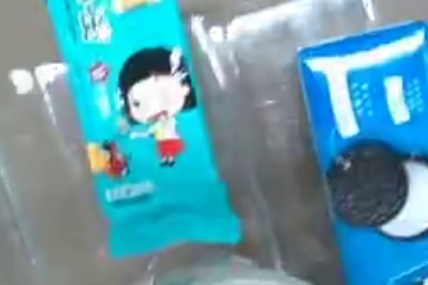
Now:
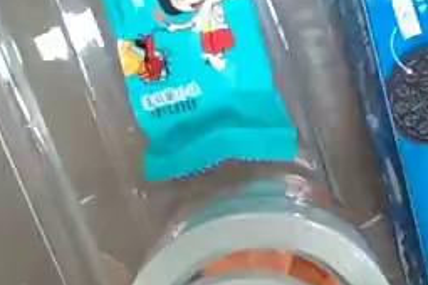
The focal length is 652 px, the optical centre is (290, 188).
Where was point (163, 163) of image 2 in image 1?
[124, 243]
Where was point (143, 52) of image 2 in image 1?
[108, 154]
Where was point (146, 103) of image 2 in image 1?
[109, 196]
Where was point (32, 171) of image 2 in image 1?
[24, 226]
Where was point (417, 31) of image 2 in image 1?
[354, 131]
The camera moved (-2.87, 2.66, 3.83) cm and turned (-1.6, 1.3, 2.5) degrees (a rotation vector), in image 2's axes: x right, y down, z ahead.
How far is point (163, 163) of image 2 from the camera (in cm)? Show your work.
Same point in image 1: (124, 243)
Lens distortion: small
Without the rotation = (124, 243) rotated by (1.6, -1.3, -2.5) degrees = (111, 233)
Parallax in y = 233 − 163 = 70 px
Pixels from centre = 233 − 188 = 45 px
Depth = (focal length × move down − pixels from centre × move ahead) / parallax = (652 × 2.66 − 45 × 3.83) / 70 = (1734.32 − 172.35) / 70 = 1561.97 / 70 = 22.3 cm
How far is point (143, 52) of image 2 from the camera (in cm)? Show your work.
Same point in image 1: (108, 154)
Lens distortion: small
Without the rotation = (108, 154) rotated by (1.6, -1.3, -2.5) degrees = (90, 144)
Parallax in y = 144 − 52 = 92 px
Pixels from centre = 144 − 188 = -44 px
Depth = (focal length × move down − pixels from centre × move ahead) / parallax = (652 × 2.66 − (-44) × 3.83) / 92 = (1734.32 − (-168.52)) / 92 = 1902.84 / 92 = 20.7 cm
